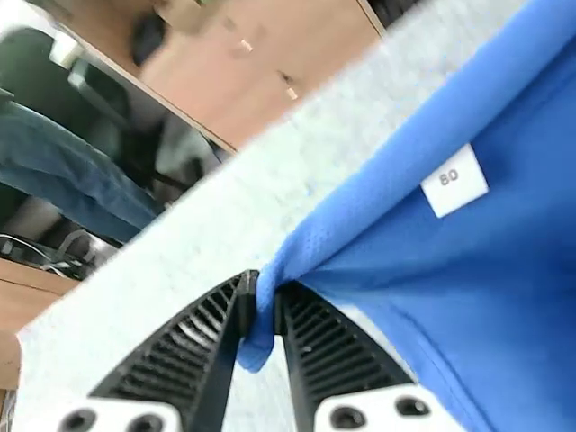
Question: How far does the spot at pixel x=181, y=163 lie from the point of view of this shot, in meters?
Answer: 1.724

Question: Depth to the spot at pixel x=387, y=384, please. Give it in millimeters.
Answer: 84

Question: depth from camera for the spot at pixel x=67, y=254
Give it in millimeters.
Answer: 1904

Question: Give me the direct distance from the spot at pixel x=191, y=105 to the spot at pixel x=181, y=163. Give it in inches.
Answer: 22.6

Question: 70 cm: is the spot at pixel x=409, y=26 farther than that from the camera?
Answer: nope

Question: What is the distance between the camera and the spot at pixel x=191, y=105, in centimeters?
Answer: 118.3

